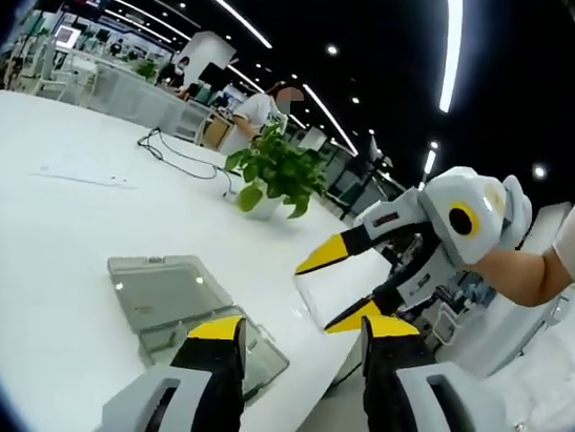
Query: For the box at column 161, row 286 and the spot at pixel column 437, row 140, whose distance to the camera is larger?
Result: spot at pixel column 437, row 140
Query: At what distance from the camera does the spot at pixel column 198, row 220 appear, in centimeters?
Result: 51.4
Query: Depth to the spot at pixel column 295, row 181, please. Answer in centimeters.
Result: 68.5
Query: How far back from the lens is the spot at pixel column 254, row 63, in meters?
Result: 4.648
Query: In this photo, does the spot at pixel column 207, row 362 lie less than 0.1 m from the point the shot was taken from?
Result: yep
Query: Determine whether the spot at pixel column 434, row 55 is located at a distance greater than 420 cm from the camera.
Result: nope
